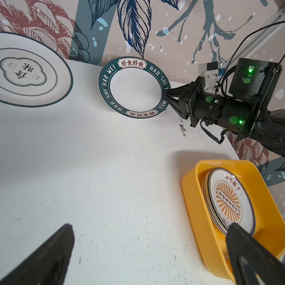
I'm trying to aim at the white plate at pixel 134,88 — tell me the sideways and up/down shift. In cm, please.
Left: 3.3 cm, up: 0.9 cm
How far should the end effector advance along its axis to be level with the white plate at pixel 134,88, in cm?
Approx. 37.3 cm
